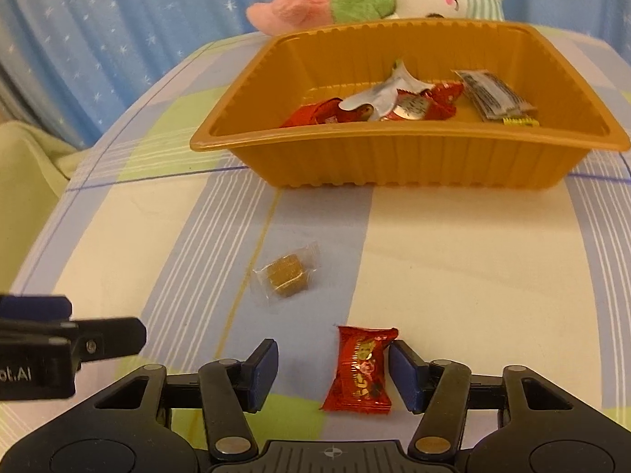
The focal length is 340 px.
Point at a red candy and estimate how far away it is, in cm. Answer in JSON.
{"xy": [361, 370], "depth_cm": 15.3}
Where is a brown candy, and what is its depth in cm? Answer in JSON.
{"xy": [286, 274], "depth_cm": 20.1}
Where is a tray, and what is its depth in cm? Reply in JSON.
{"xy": [406, 164], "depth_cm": 20.3}
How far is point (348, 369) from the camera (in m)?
0.155
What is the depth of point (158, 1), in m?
0.528
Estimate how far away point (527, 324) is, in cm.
16.2
